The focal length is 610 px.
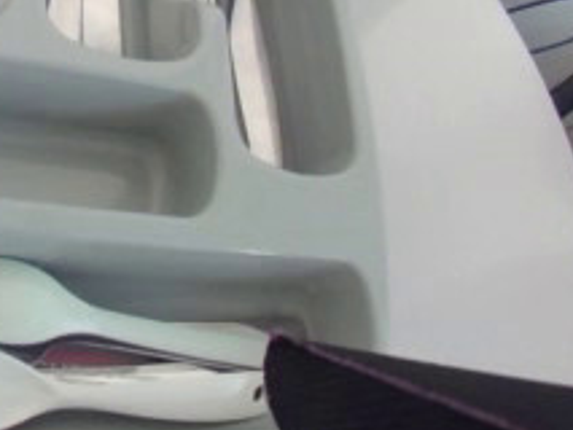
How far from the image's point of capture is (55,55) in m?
0.164

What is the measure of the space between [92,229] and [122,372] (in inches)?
1.91

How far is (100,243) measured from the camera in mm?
162

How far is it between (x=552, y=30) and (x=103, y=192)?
37.76 inches

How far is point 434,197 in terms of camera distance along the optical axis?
321 millimetres

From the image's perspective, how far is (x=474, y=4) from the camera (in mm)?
439

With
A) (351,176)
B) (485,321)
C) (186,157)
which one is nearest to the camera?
(186,157)

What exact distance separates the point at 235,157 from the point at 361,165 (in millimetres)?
55

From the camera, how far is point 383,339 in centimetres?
21.4

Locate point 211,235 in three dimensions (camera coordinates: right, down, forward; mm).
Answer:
(-22, 6, 182)

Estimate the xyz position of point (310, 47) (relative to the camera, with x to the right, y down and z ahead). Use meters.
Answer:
(0.012, -0.069, 0.251)

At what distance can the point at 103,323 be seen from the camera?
0.177 m

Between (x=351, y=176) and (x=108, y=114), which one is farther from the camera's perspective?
(x=351, y=176)

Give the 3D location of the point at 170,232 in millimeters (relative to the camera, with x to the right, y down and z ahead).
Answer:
(-33, 5, 174)

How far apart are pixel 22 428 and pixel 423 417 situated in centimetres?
12.6

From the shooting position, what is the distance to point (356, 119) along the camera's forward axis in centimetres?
22.9

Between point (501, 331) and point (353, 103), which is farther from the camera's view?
point (501, 331)

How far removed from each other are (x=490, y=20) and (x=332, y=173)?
11.70 inches

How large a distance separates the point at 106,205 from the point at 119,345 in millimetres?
46

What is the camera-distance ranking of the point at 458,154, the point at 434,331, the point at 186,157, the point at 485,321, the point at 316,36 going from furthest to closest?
1. the point at 458,154
2. the point at 485,321
3. the point at 434,331
4. the point at 316,36
5. the point at 186,157

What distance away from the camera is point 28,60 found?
0.520 ft

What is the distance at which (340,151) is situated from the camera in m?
0.229

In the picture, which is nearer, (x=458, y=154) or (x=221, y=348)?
(x=221, y=348)
